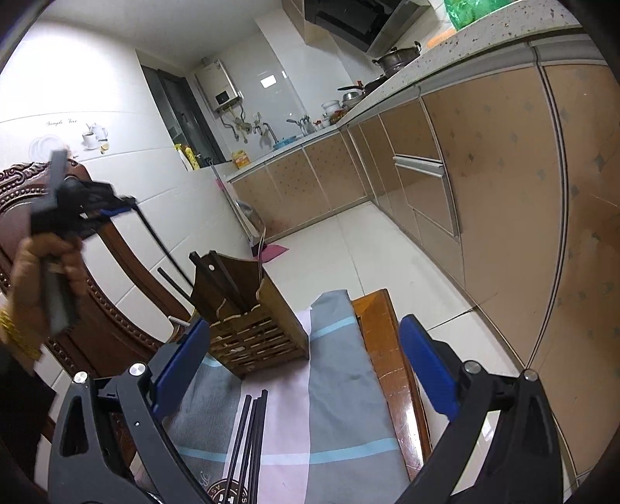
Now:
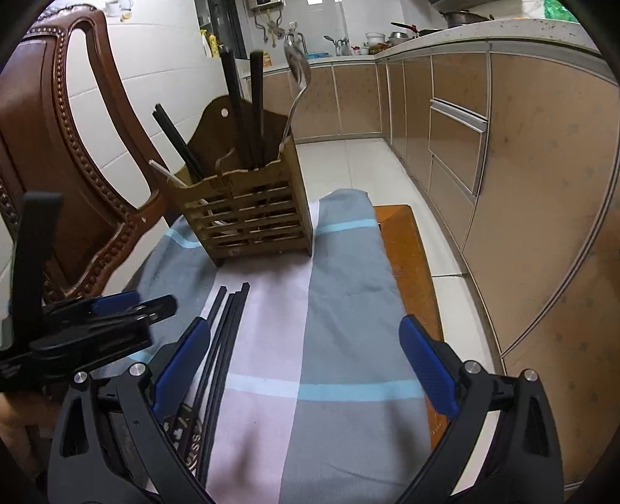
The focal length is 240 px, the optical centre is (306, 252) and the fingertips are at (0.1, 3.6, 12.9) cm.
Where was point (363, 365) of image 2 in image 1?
[352, 434]
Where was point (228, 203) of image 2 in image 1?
[234, 337]
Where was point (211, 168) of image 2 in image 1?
[214, 314]
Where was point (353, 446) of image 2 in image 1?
[350, 489]
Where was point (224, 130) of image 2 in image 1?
[216, 281]
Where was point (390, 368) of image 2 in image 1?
[371, 433]
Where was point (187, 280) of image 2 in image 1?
[220, 393]
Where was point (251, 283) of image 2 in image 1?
[268, 389]
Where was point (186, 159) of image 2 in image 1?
[194, 305]
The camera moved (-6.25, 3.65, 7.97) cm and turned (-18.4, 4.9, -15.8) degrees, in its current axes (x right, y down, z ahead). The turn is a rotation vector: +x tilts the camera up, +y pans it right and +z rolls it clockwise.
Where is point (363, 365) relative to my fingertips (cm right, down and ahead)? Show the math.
Match in image 1: (352, 434)
Lens distortion: too large to triangulate
Depth ≈ 17.3 cm
Right of the camera ≈ 4.6 cm
Down from the camera ≈ 9.1 cm
From the fingertips = (right, down, depth) − fingertips = (4.6, 9.1, 17.3) − (0.1, 3.6, 12.9) = (4.5, 5.5, 4.4) cm
Between the fingers? no
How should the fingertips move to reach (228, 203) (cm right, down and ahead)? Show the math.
Match in image 1: (234, 337)
Lens distortion: too large to triangulate
Depth ≈ 24.8 cm
Right of the camera ≈ -8.6 cm
Down from the camera ≈ -5.3 cm
From the fingertips = (right, down, depth) − fingertips = (-8.6, -5.3, 24.8) − (0.1, 3.6, 12.9) = (-8.7, -8.9, 11.9) cm
Between the fingers? no
